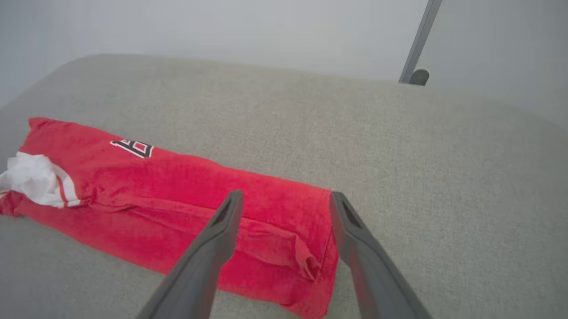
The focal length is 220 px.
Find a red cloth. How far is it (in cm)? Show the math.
Location: (152, 191)
Opposite edges: (158, 271), (194, 156)
Size in pixels = √((194 - 158)² + (271 - 156)²) = 121 px
Physical size ≈ 11.8 cm
Depth = focal length · physical size / size in pixels = 220 · 11.8 / 121 = 21.5 cm
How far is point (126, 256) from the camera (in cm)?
20.9
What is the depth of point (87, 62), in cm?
51.2
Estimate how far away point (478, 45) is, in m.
0.51
